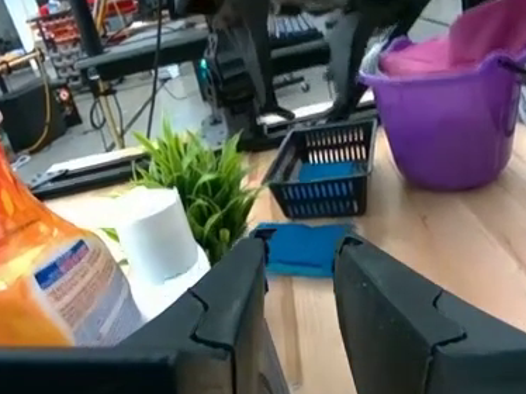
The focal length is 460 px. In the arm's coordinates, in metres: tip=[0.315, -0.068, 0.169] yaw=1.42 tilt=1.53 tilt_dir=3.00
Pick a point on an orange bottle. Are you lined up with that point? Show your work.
Orange bottle: pixel (18, 272)
Going straight down, the gripper lands: below the image
Offset right in the image ≈ -0.114 m
Offset up in the image ≈ 0.059 m
Image right, in the arm's axes = (cos(yaw), sin(yaw)) = (cos(1.42), sin(1.42)) = (0.150, 0.989)
Image up, in the arm's axes = (-sin(yaw), cos(yaw)) = (-0.989, 0.150)
Move = offset right * image right + offset up * image up = -0.114 * (0.150, 0.989) + 0.059 * (-0.989, 0.150) = (-0.075, -0.104) m
New position = tip + move = (0.315, -0.068) + (-0.075, -0.104) = (0.240, -0.172) m
Distance to move = sqrt((-0.075)^2 + (-0.104)^2) = 0.128 m
Lined up (within 0.02 m)? 0.128 >= 0.02, so no
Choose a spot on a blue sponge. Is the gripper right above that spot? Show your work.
Blue sponge: pixel (303, 244)
Going straight down, the gripper lands: below the image
Offset right in the image ≈ -0.007 m
Offset up in the image ≈ 0.271 m
Image right, in the arm's axes = (cos(yaw), sin(yaw)) = (cos(1.42), sin(1.42)) = (0.150, 0.989)
Image up, in the arm's axes = (-sin(yaw), cos(yaw)) = (-0.989, 0.150)
Move = offset right * image right + offset up * image up = -0.007 * (0.150, 0.989) + 0.271 * (-0.989, 0.150) = (-0.269, 0.034) m
New position = tip + move = (0.315, -0.068) + (-0.269, 0.034) = (0.046, -0.034) m
Distance to move = sqrt((-0.269)^2 + 0.034^2) = 0.271 m
Lined up (within 0.02 m)? 0.271 >= 0.02, so no
